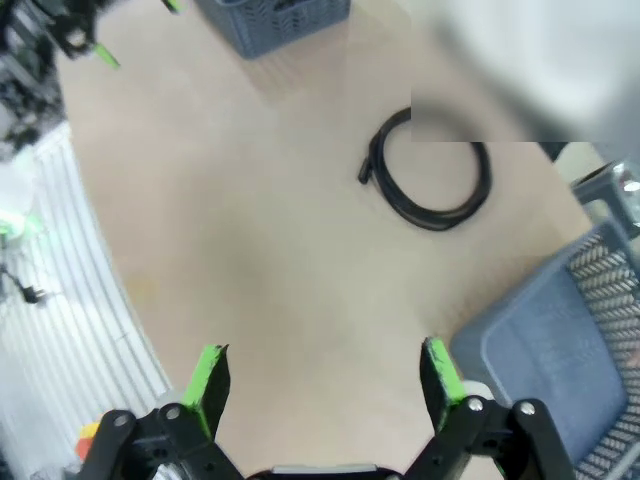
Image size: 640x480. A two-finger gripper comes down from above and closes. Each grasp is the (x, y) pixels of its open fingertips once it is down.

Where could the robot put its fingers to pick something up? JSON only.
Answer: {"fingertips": [[375, 209], [399, 169]]}

